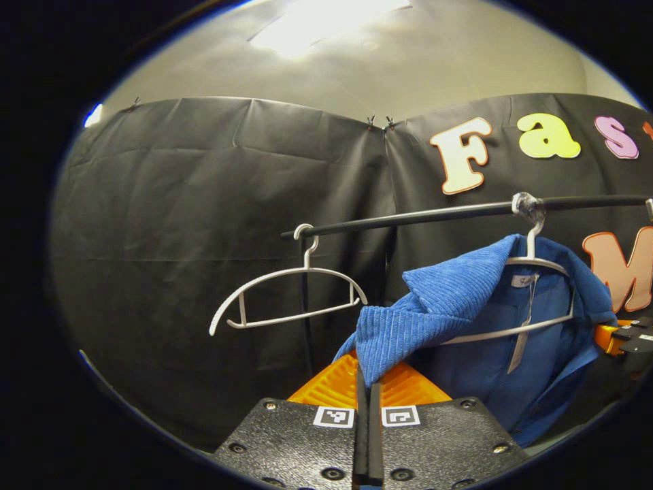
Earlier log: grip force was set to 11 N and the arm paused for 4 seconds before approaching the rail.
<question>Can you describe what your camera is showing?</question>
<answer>A blue ribbed garment hangs from a white hanger on a dark rail beside an empty hanger, with my gripper at its collar and colourful letters on a black backdrop.</answer>
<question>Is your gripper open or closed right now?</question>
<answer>It looks closed.</answer>
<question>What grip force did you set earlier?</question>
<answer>I set the grip force to 11 N.</answer>
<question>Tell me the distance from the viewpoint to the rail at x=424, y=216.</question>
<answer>I'd say 258 mm.</answer>
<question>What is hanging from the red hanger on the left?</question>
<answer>The hanger on the left is white, not red, and nothing is hanging from it.</answer>
